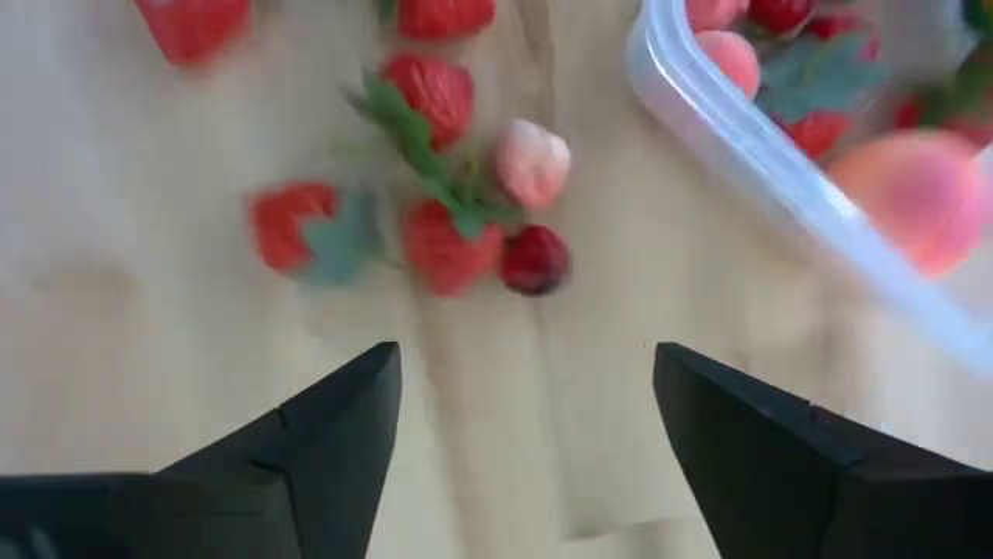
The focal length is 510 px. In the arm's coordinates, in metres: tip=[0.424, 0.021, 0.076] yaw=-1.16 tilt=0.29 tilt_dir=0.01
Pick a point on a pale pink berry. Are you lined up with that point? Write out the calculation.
Pale pink berry: at (532, 163)
Spot straight below the gripper: (498, 309)
Gap right in the picture ~ 0.008 m
Gap up in the picture ~ 0.051 m
Picture right, in the arm's axes = (cos(yaw), sin(yaw)) = (cos(-1.16), sin(-1.16)) = (0.399, -0.917)
Picture up, in the arm's axes = (-sin(yaw), cos(yaw)) = (0.917, 0.399)
Move = gap right * picture right + gap up * picture up = 0.008 * (0.399, -0.917) + 0.051 * (0.917, 0.399) = (0.050, 0.013) m
New position = tip + move = (0.424, 0.021) + (0.050, 0.013) = (0.474, 0.034) m
Distance to move = sqrt(0.050**2 + 0.013**2) = 0.052 m
Lined up (within 0.02 m)? 0.052 >= 0.02, so no
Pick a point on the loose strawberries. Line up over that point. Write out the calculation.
Loose strawberries: at (439, 247)
Spot straight below the gripper: (498, 309)
Gap right in the picture ~ -0.022 m
Gap up in the picture ~ 0.024 m
Picture right, in the arm's axes = (cos(yaw), sin(yaw)) = (cos(-1.16), sin(-1.16)) = (0.399, -0.917)
Picture up, in the arm's axes = (-sin(yaw), cos(yaw)) = (0.917, 0.399)
Move = gap right * picture right + gap up * picture up = -0.022 * (0.399, -0.917) + 0.024 * (0.917, 0.399) = (0.013, 0.030) m
New position = tip + move = (0.424, 0.021) + (0.013, 0.030) = (0.437, 0.051) m
Distance to move = sqrt(0.013**2 + 0.030**2) = 0.033 m
Lined up before the move (within 0.02 m)? 0.033 >= 0.02, so no
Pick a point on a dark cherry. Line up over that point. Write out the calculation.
Dark cherry: at (534, 260)
Spot straight below the gripper: (498, 309)
Gap right in the picture ~ 0.010 m
Gap up in the picture ~ 0.020 m
Picture right, in the arm's axes = (cos(yaw), sin(yaw)) = (cos(-1.16), sin(-1.16)) = (0.399, -0.917)
Picture up, in the arm's axes = (-sin(yaw), cos(yaw)) = (0.917, 0.399)
Move = gap right * picture right + gap up * picture up = 0.010 * (0.399, -0.917) + 0.020 * (0.917, 0.399) = (0.022, -0.001) m
New position = tip + move = (0.424, 0.021) + (0.022, -0.001) = (0.446, 0.020) m
Distance to move = sqrt(0.022**2 + (-0.001)**2) = 0.022 m
Lined up before the move (within 0.02 m)? 0.022 >= 0.02, so no
